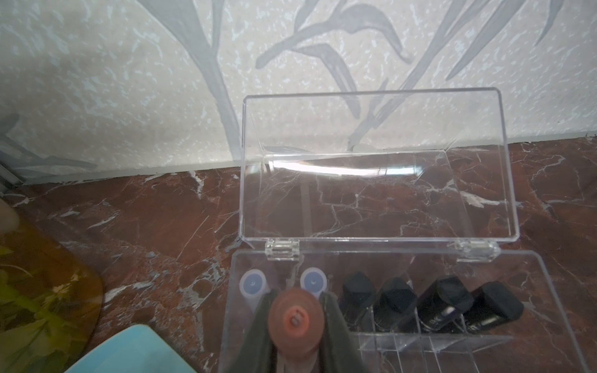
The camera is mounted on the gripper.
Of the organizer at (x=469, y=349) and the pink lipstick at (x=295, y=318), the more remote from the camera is the organizer.
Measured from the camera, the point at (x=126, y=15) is 23.7 centimeters away.
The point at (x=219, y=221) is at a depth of 26.7 centimeters.
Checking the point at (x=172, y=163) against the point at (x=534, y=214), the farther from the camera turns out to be the point at (x=172, y=163).
